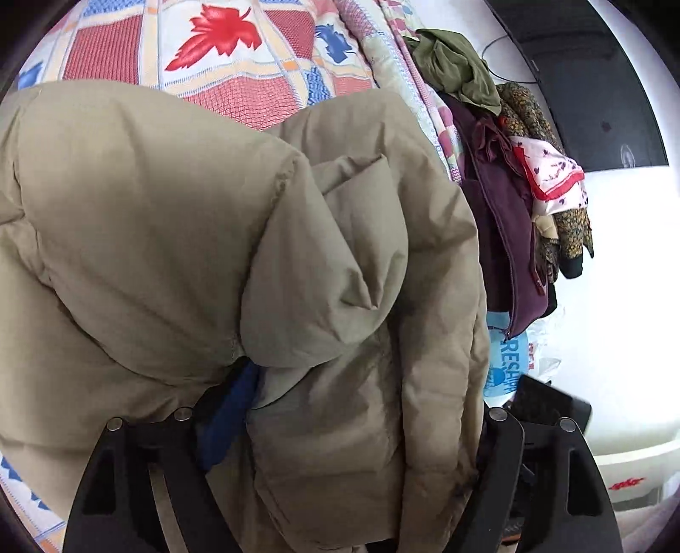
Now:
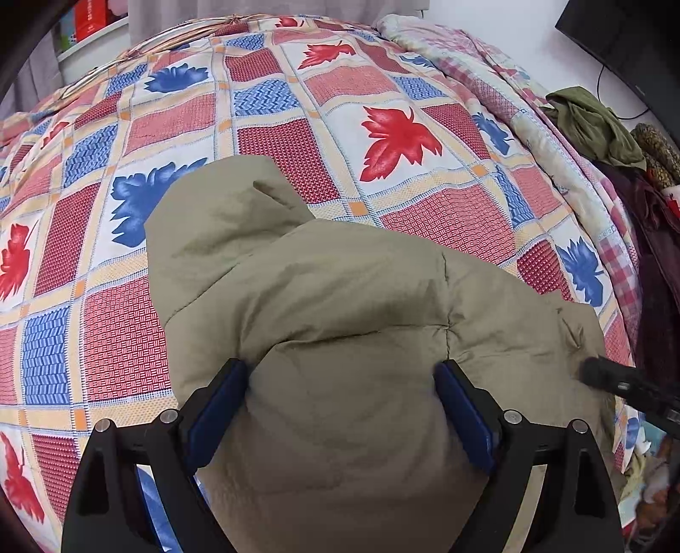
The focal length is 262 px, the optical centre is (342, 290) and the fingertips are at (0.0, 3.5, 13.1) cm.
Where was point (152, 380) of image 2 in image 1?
out of view
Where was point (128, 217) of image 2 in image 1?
out of view
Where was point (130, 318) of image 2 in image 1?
out of view
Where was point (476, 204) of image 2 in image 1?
[271, 93]
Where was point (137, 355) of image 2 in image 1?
out of view
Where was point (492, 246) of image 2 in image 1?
[272, 128]
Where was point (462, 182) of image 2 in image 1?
[265, 74]
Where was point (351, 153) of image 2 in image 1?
[167, 46]
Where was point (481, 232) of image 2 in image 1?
[266, 116]
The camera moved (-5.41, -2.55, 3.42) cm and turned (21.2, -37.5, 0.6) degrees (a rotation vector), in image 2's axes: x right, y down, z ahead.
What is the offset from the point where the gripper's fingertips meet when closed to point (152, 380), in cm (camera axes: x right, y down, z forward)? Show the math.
In image 1: out of view, so can't triangulate
Estimated depth: about 14.6 cm
Right of the camera: about -13.9 cm
Down from the camera: about 6.6 cm
From the fingertips = (right, down, depth) - fingertips = (-13.9, 6.6, 14.6) - (0.0, 3.5, 13.1) = (-13.9, 3.1, 1.5) cm
Between the fingers? no
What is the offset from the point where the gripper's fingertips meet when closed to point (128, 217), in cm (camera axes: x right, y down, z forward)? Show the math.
In image 1: out of view, so can't triangulate
Estimated depth: about 19.5 cm
Right of the camera: about -22.2 cm
Down from the camera: about -7.6 cm
From the fingertips = (right, down, depth) - fingertips = (-22.2, -7.6, 19.5) - (0.0, 3.5, 13.1) = (-22.2, -11.1, 6.4) cm
Between the fingers? no
